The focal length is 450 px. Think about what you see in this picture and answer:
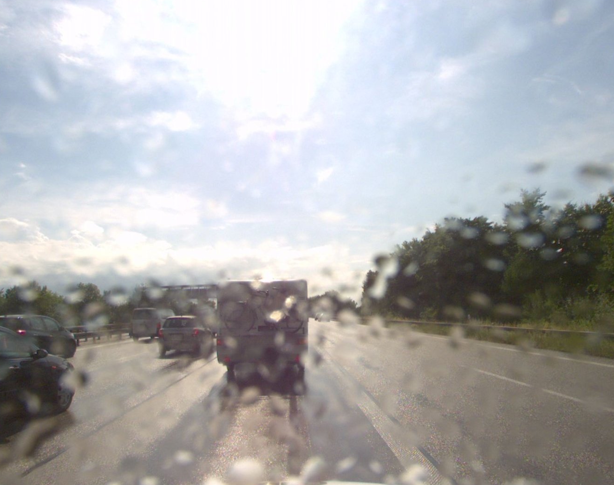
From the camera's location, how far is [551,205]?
33.4 metres

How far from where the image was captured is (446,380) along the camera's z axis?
9708 millimetres

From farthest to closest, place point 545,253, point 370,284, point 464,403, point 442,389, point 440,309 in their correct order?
point 370,284, point 440,309, point 545,253, point 442,389, point 464,403

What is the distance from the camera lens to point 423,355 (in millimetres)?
15450

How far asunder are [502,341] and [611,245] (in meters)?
6.78

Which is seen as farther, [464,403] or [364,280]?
[364,280]

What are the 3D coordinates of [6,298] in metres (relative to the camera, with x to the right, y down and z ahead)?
(-41.27, 7.50, 59.29)

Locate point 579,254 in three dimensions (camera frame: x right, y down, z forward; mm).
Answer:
(18435, 1003, 31750)

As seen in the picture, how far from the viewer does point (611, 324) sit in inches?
758

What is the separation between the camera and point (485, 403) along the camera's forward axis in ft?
23.5

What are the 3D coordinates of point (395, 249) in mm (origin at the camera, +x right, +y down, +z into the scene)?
(10874, 1083, 57375)

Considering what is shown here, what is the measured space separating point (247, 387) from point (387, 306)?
59835 millimetres

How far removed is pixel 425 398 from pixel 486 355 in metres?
8.56

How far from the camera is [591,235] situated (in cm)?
3126

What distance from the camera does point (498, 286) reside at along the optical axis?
33.3 metres

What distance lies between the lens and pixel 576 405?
6996mm

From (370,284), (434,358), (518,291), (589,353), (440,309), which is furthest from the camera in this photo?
(370,284)

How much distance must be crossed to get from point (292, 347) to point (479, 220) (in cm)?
2948

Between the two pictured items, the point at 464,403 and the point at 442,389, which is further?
the point at 442,389

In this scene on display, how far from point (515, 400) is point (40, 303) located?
67.0 m

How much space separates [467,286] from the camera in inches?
1407

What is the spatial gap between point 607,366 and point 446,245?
23.8 m

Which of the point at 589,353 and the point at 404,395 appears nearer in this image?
the point at 404,395
